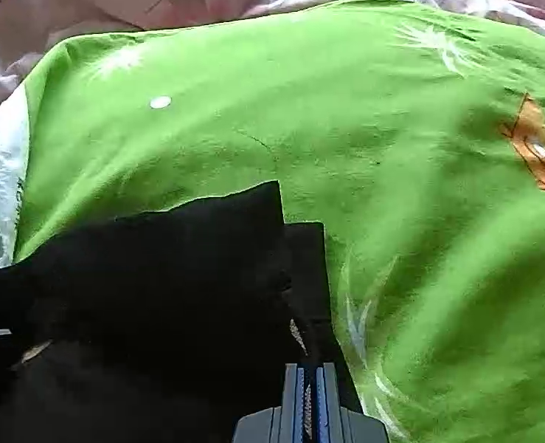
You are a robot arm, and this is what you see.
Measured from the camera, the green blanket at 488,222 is 146 mm away.
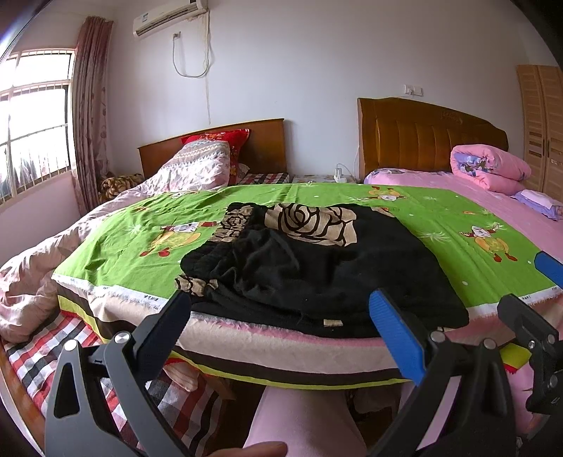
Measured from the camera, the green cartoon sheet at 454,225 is 330 mm away.
